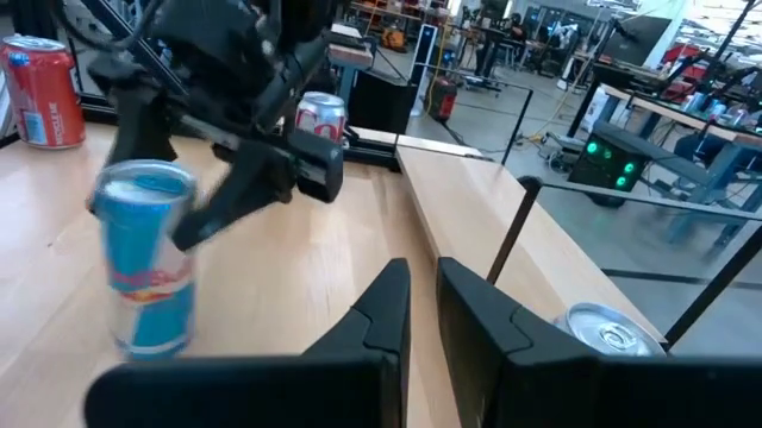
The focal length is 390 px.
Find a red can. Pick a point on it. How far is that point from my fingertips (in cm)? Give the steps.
Where the fingertips would meet: pixel (418, 278), depth ≈ 10.9 cm
Red can: pixel (43, 88), depth ≈ 44.8 cm
Ahead = object depth − fingertip depth = 44.8 − 10.9 = 33.9 cm
Right of the fingertips ≈ -40.2 cm
Down from the fingertips ≈ -16.3 cm
Straight-line distance = √(ahead² + right² + down²) = √(33.9² + (-40.2)² + (-16.3)²) = 55.1 cm
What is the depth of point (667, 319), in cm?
193.8
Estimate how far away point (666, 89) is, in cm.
317.7
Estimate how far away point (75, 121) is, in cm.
48.9
